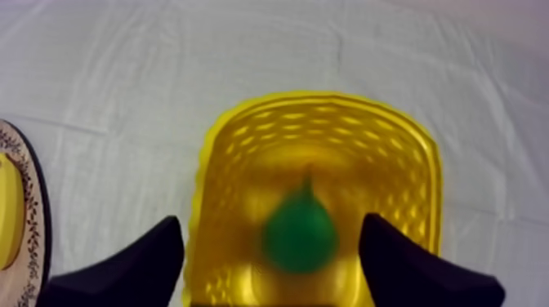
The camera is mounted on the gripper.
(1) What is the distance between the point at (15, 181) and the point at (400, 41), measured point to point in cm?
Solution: 47.7 centimeters
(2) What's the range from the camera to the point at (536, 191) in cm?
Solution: 31.7 centimeters
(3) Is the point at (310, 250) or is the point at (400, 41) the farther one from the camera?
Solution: The point at (400, 41)
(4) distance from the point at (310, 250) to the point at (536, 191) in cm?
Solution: 31.2 centimeters
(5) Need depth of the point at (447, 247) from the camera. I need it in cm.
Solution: 29.7 centimeters
